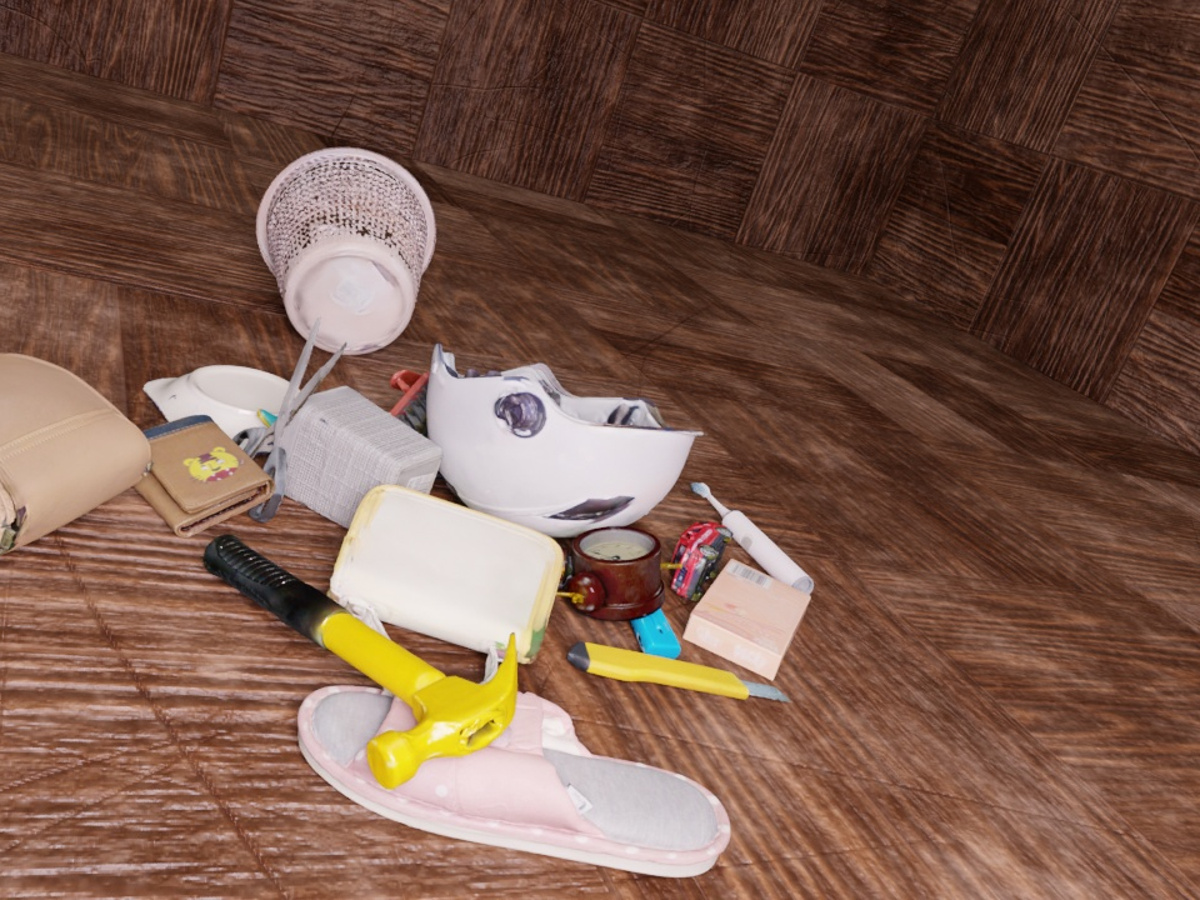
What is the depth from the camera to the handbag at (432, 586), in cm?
85.2
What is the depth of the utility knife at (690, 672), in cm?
89.7
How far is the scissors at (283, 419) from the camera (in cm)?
94.7
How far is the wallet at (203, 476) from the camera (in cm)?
91.9
